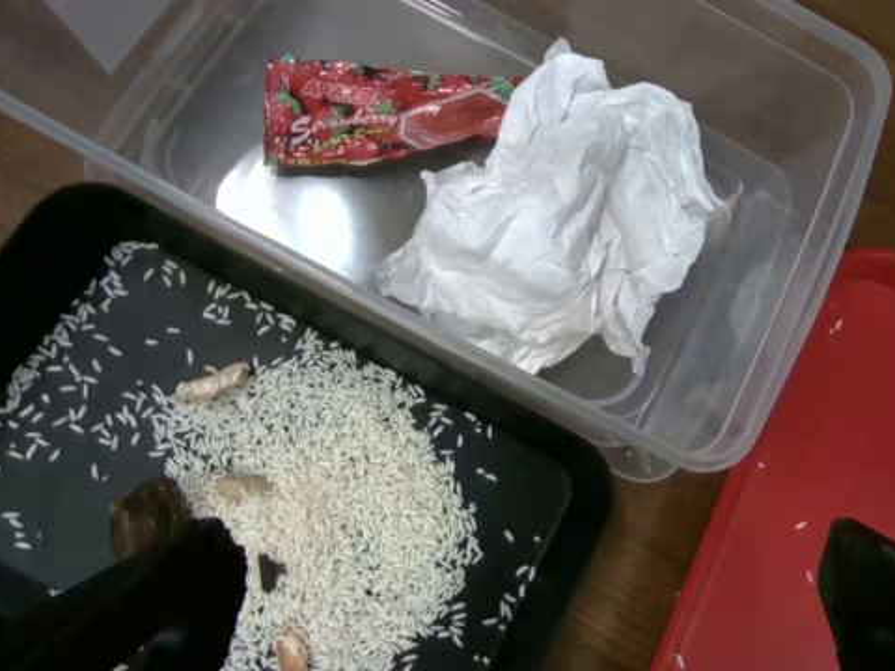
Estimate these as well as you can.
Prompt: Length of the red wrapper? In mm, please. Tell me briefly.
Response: 113 mm or so.

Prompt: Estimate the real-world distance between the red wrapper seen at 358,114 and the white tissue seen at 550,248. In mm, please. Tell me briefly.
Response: Around 126 mm, point to point.

